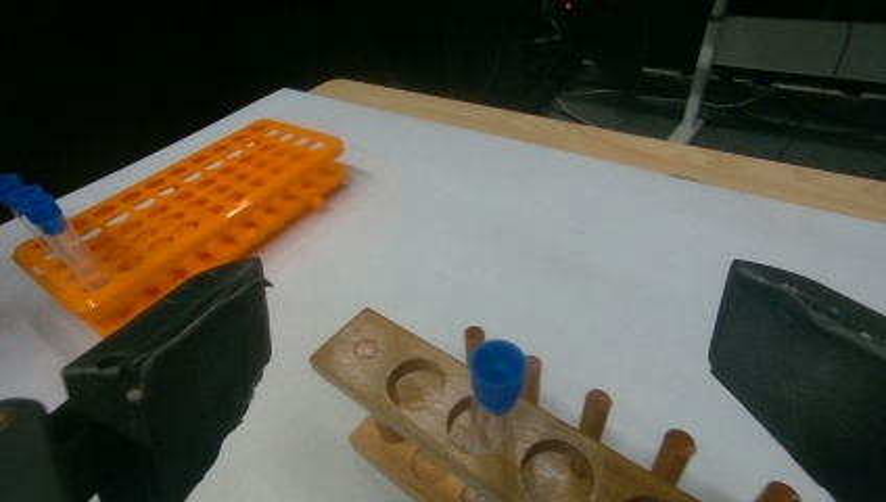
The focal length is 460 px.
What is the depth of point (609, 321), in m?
0.292
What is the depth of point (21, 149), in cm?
85.6
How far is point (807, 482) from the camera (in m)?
0.212
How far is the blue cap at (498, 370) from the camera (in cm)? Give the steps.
Physical size ≈ 2.1 cm
Opposite edges: (498, 339), (498, 413)
Apparent size = 413 − 339 = 74 px
Distance from the camera = focal length × physical size ÷ apparent size = 460 × 2.1 ÷ 74 = 13.1 cm
